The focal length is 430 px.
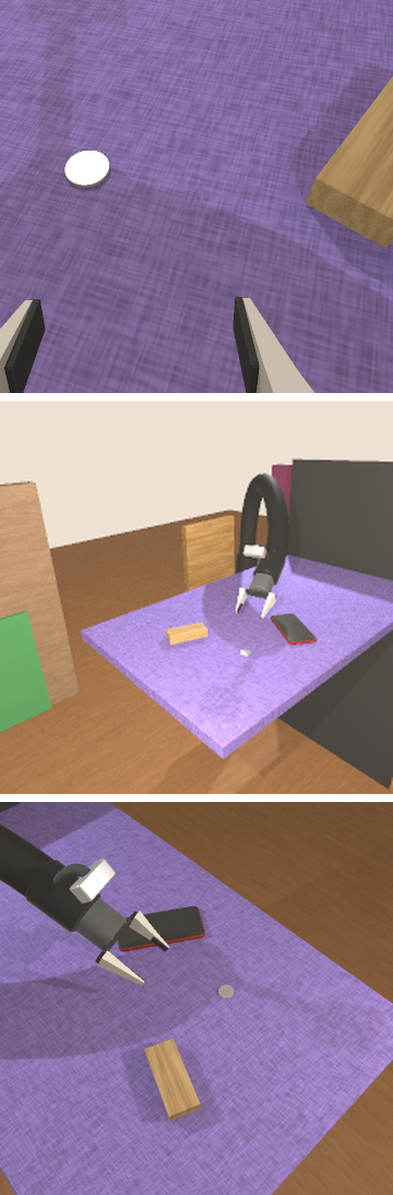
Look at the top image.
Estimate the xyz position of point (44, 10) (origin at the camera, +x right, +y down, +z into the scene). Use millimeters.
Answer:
(-118, -145, 326)

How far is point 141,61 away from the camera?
0.292 m

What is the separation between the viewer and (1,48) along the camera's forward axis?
11.71 inches

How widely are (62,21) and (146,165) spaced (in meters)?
0.157

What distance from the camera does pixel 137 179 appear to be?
234 millimetres

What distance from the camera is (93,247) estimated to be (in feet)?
0.686

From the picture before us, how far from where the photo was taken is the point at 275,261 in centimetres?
20.8

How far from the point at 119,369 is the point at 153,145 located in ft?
0.408

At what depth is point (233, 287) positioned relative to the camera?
200 millimetres

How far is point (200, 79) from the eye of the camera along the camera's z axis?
282 mm

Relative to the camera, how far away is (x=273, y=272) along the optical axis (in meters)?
0.205

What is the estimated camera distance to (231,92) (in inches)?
10.87

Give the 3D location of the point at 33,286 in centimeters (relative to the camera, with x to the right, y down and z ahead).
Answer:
(-7.7, 4.2, 19.6)

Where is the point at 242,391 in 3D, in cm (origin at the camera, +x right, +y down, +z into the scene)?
(1.8, 7.8, 17.4)
